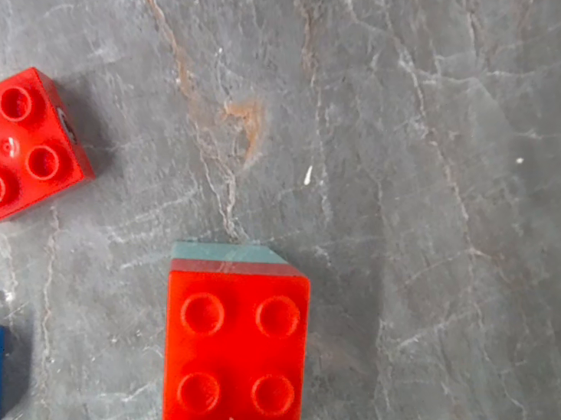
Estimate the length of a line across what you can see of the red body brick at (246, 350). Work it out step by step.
Real span: about 3.1 cm
Edges: (165, 346), (305, 353)
Span in pixels = sqrt((305 - 165)^2 + (353 - 346)^2) = 140 px
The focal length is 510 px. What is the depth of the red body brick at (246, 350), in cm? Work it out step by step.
Distance from the camera = focal length * real span / span in pixels = 510 * 3.1 / 140 = 11.3 cm
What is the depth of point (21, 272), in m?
0.17
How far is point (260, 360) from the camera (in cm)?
11.3
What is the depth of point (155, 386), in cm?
17.4
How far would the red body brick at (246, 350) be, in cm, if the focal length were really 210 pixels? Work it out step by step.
Distance from the camera = focal length * real span / span in pixels = 210 * 3.1 / 140 = 4.7 cm
